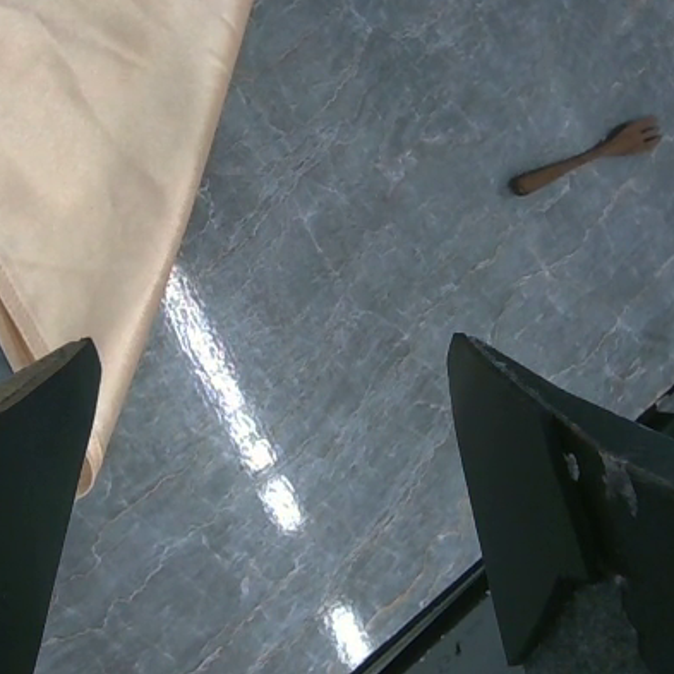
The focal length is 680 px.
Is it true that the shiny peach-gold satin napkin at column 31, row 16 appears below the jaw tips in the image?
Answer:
No.
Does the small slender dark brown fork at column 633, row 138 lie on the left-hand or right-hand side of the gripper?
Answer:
My answer: right.
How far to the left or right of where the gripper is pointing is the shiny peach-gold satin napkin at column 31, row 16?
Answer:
My estimate is 11.2 cm to the left.
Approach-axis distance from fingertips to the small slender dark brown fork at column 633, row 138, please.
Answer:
About 30.5 cm.
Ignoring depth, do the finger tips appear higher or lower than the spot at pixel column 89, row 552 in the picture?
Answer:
The finger tips are higher in the picture.
